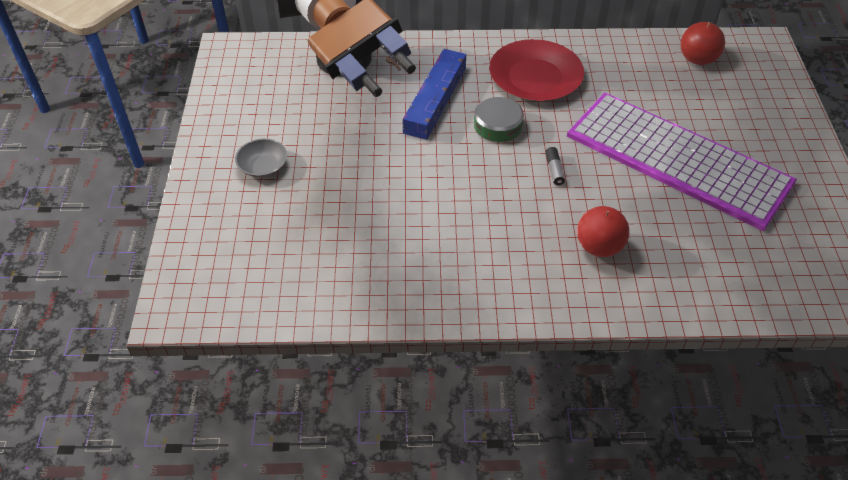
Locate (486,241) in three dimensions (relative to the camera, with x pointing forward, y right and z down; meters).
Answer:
(1.324, 0.097, 0.002)

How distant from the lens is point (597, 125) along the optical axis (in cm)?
146.6

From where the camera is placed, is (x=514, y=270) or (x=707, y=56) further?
(x=707, y=56)

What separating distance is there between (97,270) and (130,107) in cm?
58.5

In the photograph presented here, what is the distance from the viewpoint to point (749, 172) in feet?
4.574

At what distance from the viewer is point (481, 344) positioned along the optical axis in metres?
1.215

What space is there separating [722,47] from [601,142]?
32.7cm

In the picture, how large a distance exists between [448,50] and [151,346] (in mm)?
753

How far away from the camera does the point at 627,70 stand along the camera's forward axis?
1.585 meters

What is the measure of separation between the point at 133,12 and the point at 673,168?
1777 mm

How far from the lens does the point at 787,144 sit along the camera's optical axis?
4.789ft

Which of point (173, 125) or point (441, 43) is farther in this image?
point (173, 125)

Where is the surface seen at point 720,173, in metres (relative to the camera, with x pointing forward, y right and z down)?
(1.393, 0.486, -0.109)

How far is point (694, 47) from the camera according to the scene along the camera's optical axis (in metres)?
1.549

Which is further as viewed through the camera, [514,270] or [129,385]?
[129,385]

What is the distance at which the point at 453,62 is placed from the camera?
5.070ft

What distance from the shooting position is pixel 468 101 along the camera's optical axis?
5.023 feet
